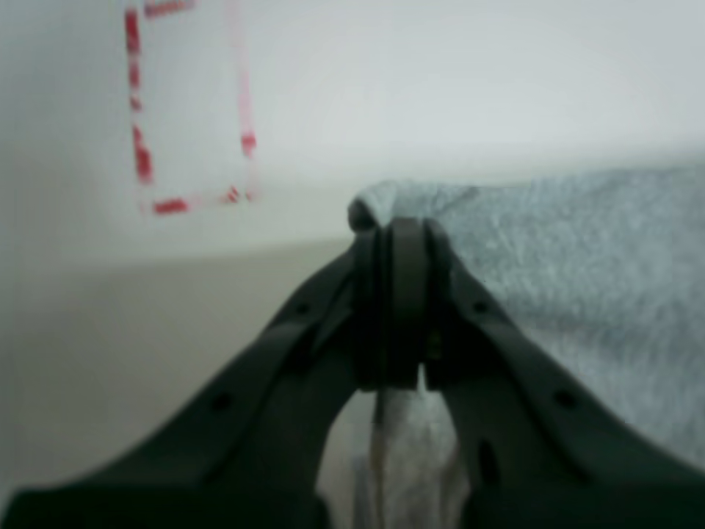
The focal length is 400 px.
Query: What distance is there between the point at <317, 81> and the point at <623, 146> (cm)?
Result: 20.1
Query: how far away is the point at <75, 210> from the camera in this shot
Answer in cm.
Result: 30.6
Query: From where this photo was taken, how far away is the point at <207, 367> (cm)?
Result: 25.6
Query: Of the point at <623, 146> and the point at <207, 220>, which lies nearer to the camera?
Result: point at <623, 146>
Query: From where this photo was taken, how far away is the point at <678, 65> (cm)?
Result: 22.2
